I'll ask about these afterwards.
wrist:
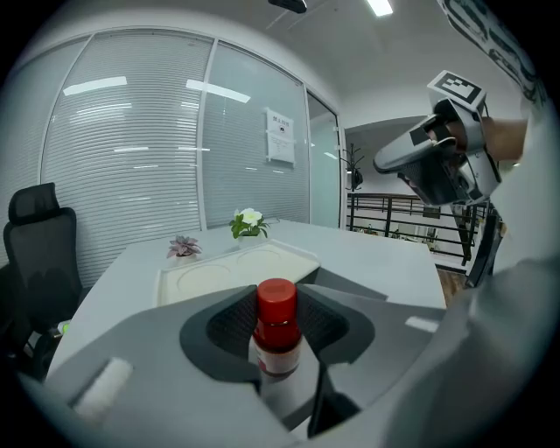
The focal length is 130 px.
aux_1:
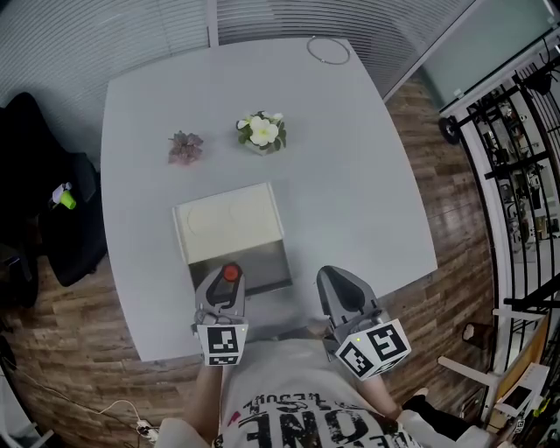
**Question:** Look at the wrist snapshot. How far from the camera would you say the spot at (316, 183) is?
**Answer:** ~159.4 centimeters

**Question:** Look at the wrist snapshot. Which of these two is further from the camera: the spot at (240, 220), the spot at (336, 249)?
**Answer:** The spot at (336, 249)

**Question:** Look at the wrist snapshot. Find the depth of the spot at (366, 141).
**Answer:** ~235.5 centimeters

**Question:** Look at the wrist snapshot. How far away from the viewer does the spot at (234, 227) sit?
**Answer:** ~39.2 centimeters

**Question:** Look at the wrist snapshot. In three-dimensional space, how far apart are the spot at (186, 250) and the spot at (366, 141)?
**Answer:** ~355.5 centimeters

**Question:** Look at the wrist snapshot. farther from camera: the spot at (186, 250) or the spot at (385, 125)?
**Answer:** The spot at (385, 125)

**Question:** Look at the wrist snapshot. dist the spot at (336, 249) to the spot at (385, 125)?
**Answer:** ~263.2 centimeters

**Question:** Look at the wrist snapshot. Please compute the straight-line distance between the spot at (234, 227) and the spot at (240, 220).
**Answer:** ~3.0 centimeters

